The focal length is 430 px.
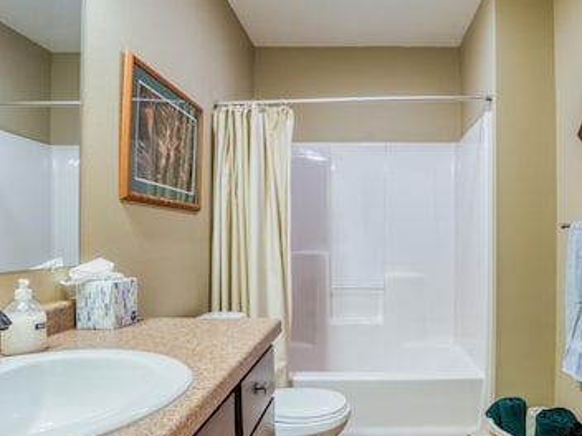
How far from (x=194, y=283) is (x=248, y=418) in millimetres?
1118

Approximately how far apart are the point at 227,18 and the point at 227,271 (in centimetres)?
142

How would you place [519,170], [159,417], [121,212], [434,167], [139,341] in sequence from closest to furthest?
[159,417]
[139,341]
[121,212]
[519,170]
[434,167]

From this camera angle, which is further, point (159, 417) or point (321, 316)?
point (321, 316)

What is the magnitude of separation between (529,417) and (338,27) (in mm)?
2497

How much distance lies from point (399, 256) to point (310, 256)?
647mm

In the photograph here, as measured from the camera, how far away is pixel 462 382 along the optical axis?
6.82ft

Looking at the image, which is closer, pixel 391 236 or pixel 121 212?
pixel 121 212

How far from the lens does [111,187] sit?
4.86 ft

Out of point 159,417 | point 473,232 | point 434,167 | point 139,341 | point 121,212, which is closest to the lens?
point 159,417

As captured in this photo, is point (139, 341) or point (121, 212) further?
point (121, 212)

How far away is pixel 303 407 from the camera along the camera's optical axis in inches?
68.7

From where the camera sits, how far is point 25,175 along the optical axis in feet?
3.94

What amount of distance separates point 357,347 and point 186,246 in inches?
61.8

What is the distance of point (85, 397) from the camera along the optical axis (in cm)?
94

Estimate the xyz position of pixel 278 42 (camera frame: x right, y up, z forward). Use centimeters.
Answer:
(-5, 118, 306)

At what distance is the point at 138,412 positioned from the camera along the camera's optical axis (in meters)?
0.64

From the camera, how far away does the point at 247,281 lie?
2.24m

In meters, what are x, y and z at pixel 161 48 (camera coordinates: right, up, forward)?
(-0.47, 0.64, 1.81)

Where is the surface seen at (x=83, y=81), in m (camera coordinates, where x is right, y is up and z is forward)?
(-0.56, 0.37, 1.36)

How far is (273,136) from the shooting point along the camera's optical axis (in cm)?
232

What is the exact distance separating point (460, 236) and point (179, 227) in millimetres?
1822

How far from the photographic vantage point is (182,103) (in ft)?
6.41
